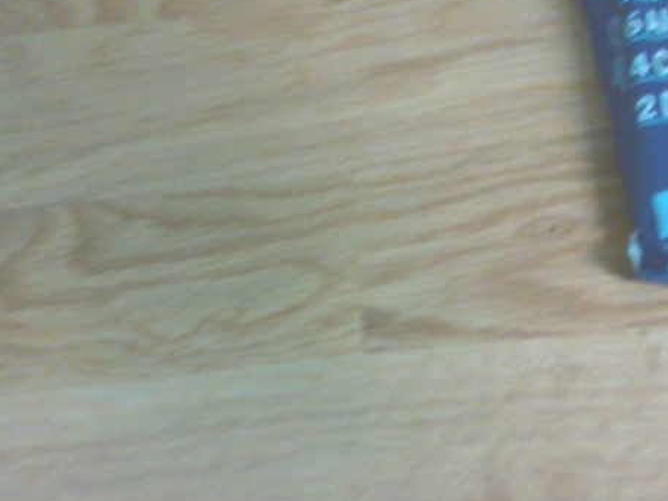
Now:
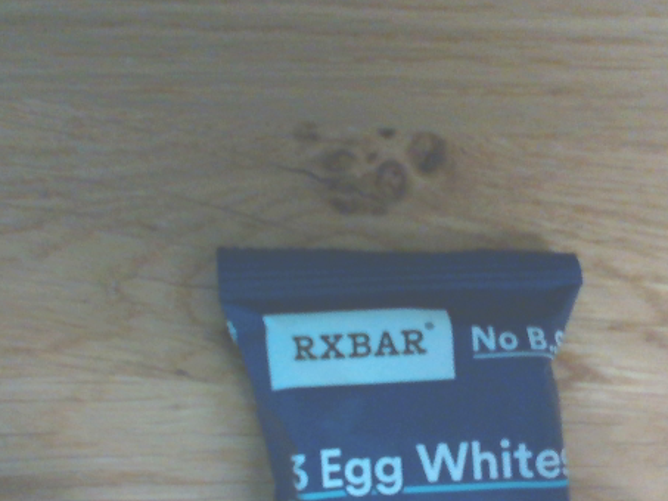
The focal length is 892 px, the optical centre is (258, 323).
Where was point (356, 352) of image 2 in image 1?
out of view
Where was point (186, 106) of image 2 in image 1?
out of view
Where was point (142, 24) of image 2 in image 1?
out of view
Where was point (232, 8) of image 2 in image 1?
out of view
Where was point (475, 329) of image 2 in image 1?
out of view
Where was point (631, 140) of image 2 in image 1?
out of view
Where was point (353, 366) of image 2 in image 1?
out of view
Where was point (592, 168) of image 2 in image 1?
out of view
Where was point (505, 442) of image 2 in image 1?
out of view
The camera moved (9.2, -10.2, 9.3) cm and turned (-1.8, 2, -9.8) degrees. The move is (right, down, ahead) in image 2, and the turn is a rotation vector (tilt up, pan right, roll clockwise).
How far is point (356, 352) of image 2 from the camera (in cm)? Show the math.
Match in image 1: out of view, so can't triangulate
Estimated depth ≈ 15.3 cm
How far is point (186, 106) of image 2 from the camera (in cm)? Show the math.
Match in image 1: out of view, so can't triangulate
Estimated depth ≈ 17.4 cm
